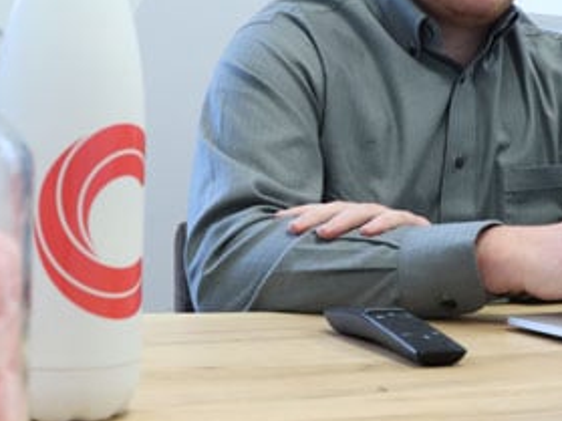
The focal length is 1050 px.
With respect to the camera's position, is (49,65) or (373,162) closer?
(49,65)

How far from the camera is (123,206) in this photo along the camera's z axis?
0.49 m

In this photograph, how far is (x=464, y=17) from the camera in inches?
62.6

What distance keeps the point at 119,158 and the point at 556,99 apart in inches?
48.3

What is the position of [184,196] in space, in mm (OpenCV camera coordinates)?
(-181, -28, 1997)

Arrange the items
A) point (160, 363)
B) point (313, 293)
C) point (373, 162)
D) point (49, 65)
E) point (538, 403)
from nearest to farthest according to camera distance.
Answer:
1. point (49, 65)
2. point (538, 403)
3. point (160, 363)
4. point (313, 293)
5. point (373, 162)

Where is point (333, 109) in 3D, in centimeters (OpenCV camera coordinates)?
(8, -14, 149)

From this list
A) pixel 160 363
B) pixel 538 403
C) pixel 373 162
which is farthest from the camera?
pixel 373 162

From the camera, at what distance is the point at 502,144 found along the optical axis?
1.54 m

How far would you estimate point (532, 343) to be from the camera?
0.78 m

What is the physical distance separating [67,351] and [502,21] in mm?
1249

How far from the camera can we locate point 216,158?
1.27 meters

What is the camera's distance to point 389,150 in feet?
4.94

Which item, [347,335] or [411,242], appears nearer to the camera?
[347,335]

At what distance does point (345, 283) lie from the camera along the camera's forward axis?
1.02 metres

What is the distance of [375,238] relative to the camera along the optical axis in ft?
3.48

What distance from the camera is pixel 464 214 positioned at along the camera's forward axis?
152cm

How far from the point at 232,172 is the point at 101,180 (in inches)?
29.5

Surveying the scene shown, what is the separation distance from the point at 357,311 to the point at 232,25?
131 cm

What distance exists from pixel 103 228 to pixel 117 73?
0.07 meters

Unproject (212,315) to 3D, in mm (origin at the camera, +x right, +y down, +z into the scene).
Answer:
(-58, 89, 914)

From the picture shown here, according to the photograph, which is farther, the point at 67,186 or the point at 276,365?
the point at 276,365

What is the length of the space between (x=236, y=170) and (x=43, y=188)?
29.9 inches
